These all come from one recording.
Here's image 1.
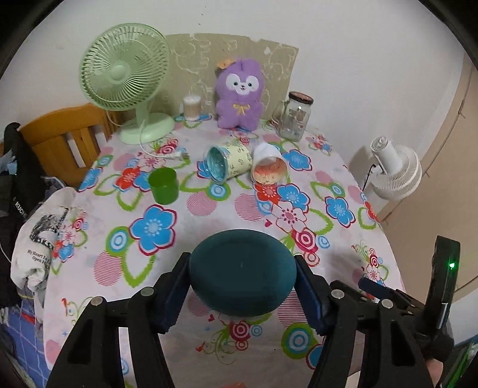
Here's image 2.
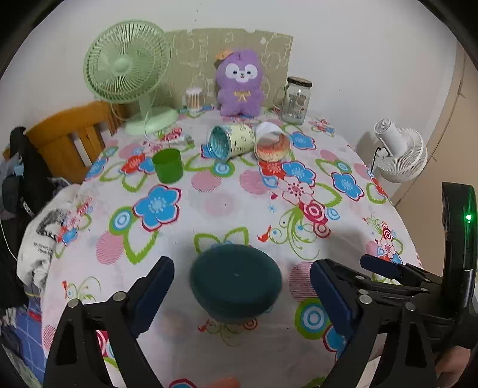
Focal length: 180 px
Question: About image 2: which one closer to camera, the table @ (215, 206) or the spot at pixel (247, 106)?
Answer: The table @ (215, 206) is nearer the lens.

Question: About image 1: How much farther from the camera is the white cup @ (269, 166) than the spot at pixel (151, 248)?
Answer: Close to 15.2 centimeters.

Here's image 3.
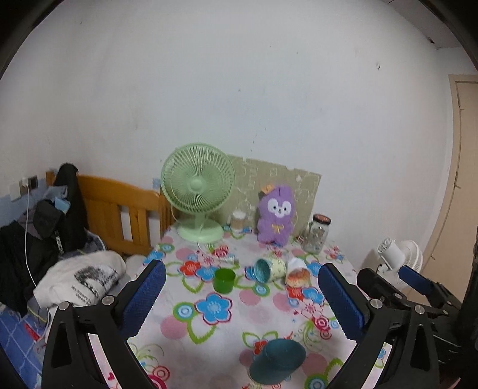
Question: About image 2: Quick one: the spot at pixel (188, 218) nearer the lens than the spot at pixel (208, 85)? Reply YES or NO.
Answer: YES

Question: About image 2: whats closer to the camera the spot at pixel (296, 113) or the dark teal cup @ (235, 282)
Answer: the dark teal cup @ (235, 282)

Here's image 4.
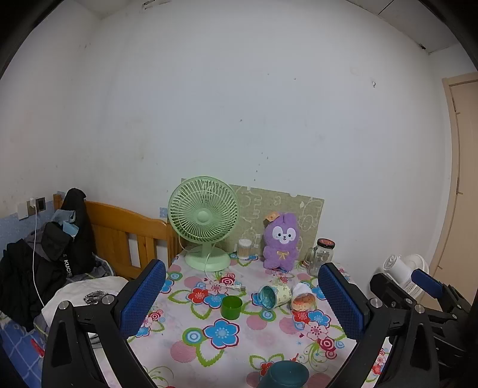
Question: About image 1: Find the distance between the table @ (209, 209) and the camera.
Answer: About 31.7 centimeters from the camera.

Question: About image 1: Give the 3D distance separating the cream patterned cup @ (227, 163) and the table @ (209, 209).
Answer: Roughly 8.7 centimeters in a straight line.

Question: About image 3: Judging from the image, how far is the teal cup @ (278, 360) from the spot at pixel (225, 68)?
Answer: Straight line: 83.5 centimeters.

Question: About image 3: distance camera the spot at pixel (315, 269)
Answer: Estimated at 56.0 centimeters.

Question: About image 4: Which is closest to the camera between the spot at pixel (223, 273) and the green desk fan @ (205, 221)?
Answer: The green desk fan @ (205, 221) is the nearer one.

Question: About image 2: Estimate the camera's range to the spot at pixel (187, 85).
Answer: Close to 48.3 centimeters.

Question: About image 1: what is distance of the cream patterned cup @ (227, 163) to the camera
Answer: Depth: 31.4 centimeters.

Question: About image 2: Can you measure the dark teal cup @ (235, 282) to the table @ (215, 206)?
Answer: Estimated: 18.6 centimeters.

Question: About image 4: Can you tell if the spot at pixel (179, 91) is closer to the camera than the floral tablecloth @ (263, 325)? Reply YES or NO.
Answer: NO

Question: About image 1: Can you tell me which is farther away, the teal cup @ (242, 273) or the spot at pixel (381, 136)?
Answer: It's the spot at pixel (381, 136).

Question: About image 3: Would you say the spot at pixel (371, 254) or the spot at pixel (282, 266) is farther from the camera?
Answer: The spot at pixel (371, 254).

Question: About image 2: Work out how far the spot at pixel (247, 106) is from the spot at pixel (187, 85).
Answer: Best guess: 22.4 centimeters.

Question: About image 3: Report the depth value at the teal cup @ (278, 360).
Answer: I'd estimate 17.5 centimeters.

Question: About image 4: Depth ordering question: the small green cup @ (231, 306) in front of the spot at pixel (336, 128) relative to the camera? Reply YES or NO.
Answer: YES

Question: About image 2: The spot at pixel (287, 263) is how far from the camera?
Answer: It's 23.2 centimeters away.

